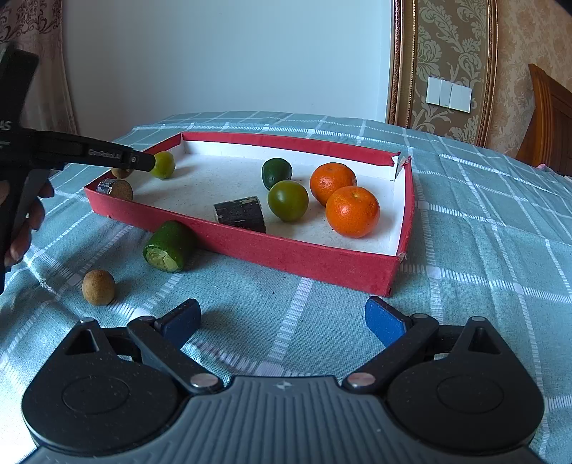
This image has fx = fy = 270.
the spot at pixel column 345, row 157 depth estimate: 30.8 centimeters
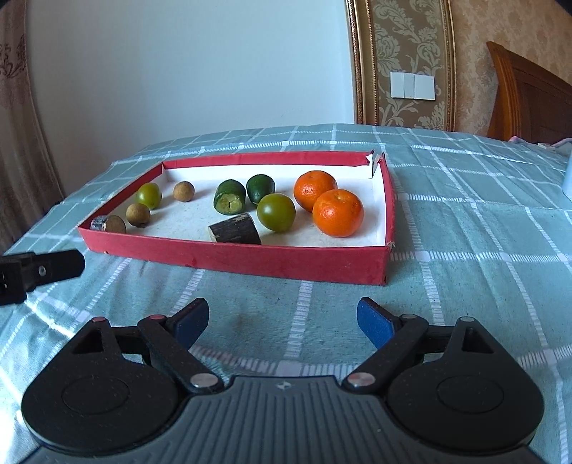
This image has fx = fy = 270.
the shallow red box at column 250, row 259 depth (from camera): 19.0 centimeters
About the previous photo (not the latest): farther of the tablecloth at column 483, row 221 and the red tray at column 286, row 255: The tablecloth
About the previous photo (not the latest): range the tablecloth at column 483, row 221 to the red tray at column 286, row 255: 23.1 centimeters
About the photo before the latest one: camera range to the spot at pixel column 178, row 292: 17.2 centimeters
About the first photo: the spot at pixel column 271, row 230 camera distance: 22.6 centimeters
